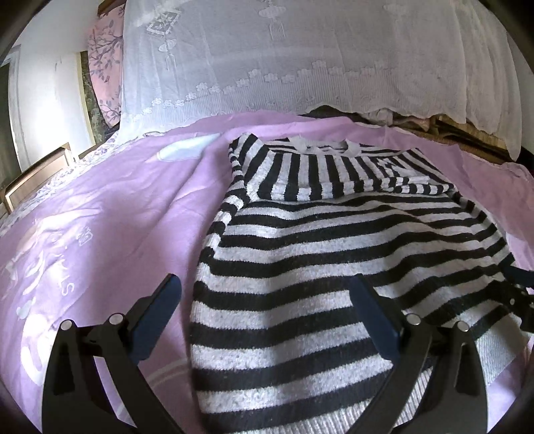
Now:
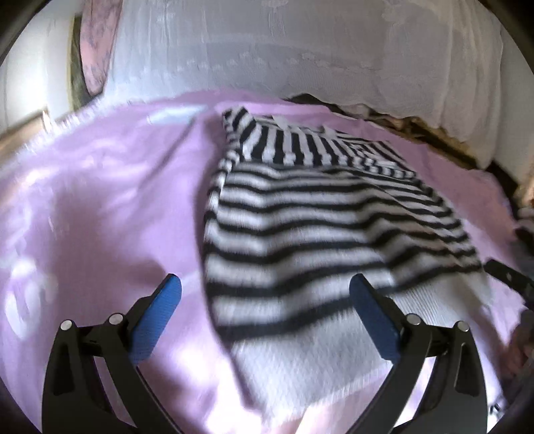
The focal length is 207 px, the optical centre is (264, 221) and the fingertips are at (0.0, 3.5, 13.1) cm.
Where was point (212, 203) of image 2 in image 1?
[203, 270]
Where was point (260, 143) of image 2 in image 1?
[269, 177]
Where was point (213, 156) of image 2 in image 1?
[216, 200]
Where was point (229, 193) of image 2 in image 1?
[227, 252]
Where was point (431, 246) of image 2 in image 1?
[474, 290]
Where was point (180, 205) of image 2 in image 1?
[174, 268]
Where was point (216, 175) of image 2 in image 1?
[210, 233]
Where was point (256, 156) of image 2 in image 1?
[264, 196]
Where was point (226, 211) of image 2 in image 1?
[222, 278]
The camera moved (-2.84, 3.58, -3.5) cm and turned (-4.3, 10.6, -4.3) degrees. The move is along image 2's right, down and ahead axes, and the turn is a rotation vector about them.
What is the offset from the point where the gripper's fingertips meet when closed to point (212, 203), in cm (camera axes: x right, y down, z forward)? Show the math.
In image 1: (203, 270)
Lens distortion: small
Without the rotation = (203, 270) rotated by (4.3, -10.6, 4.3) degrees = (156, 250)
Disparity in x = 156 - 212 = -56 px
Pixels from centre = 156 - 264 = -108 px
Depth = (focal length * move right - pixels from centre * move ahead) / disparity = (207 * (-2.84) - (-108) * (-3.5)) / (-56) = (-587.88 - 378) / (-56) = -965.88 / (-56) = 17.2 cm
Right of the camera = (x - centre x) * depth / focal length = (212 - 264) * 17.2 / 207 = -4.3 cm
Down from the camera = (y - centre y) * depth / focal length = (203 - 221) * 17.2 / 207 = -1.5 cm
Offset = (right, down, depth) - fingertips = (-4.3, -1.5, 17.2) - (0.0, 3.5, 13.1) = (-4.3, -5.0, 4.1) cm
Would closing now pinch that exact spot? no
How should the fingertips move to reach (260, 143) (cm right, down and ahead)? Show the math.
In image 1: (269, 177)
Lens distortion: small
Without the rotation = (269, 177) rotated by (4.3, -10.6, 4.3) degrees = (234, 159)
Disparity in x = 234 - 260 = -26 px
Pixels from centre = 234 - 264 = -30 px
Depth = (focal length * move right - pixels from centre * move ahead) / disparity = (207 * (-2.84) - (-30) * (-3.5)) / (-26) = (-587.88 - 105) / (-26) = -692.88 / (-26) = 26.6 cm
Right of the camera ~ -0.6 cm
Down from the camera ~ -10.6 cm
Offset = (right, down, depth) - fingertips = (-0.6, -10.6, 26.6) - (0.0, 3.5, 13.1) = (-0.6, -14.1, 13.5) cm
Would closing now pinch that exact spot? no
